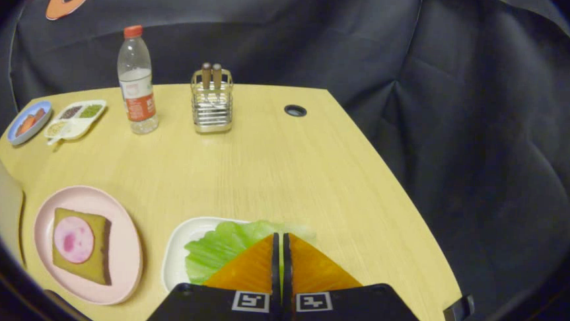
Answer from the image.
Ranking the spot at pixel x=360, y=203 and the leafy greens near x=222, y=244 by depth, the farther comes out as the spot at pixel x=360, y=203.
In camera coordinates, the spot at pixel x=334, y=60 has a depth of 0.693 meters.
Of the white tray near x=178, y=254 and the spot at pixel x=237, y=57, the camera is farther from the spot at pixel x=237, y=57.
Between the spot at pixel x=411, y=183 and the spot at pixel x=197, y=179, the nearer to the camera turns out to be the spot at pixel x=197, y=179.
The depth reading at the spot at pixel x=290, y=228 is 0.273 meters.
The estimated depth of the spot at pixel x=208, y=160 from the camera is 0.344 meters.
